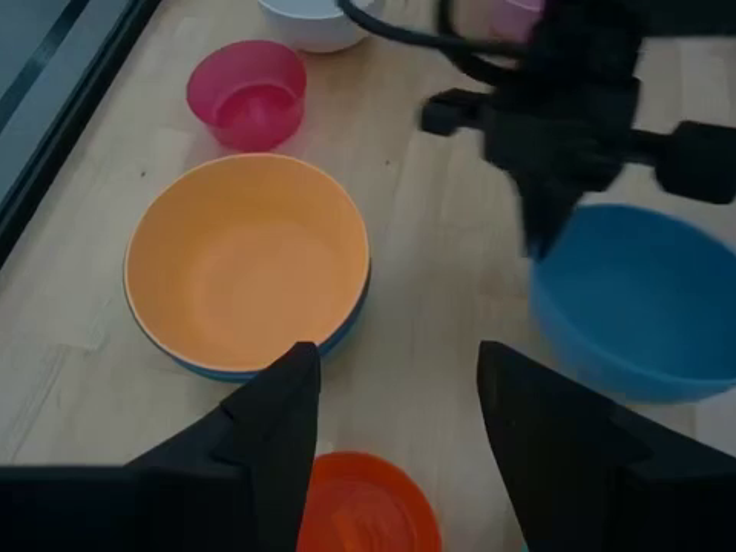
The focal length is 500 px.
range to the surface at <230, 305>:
0.386 meters
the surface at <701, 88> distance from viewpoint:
0.511 meters
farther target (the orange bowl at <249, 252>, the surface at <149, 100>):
the surface at <149, 100>
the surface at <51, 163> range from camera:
0.483 meters
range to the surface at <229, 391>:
0.391 meters
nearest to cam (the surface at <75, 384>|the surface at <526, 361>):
the surface at <526, 361>
